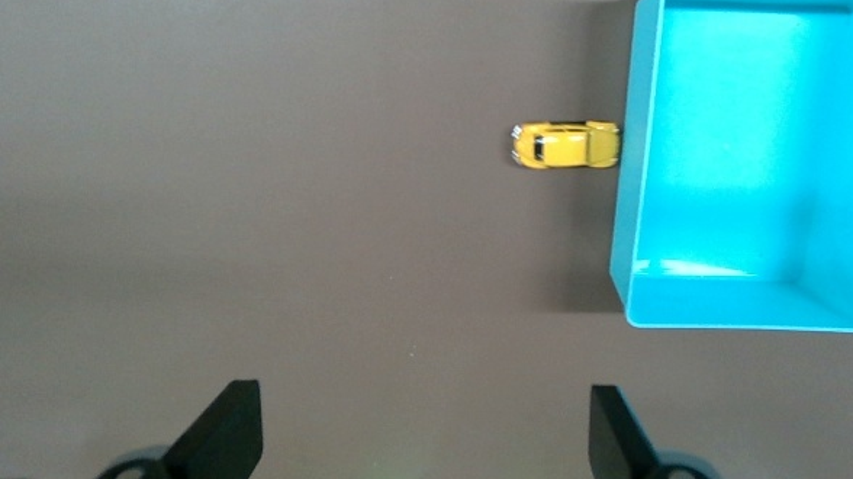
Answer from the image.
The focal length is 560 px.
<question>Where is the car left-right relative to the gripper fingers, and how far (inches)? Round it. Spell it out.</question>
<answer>right by four inches</answer>
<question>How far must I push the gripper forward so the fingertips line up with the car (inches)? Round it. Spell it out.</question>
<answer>sixteen inches</answer>
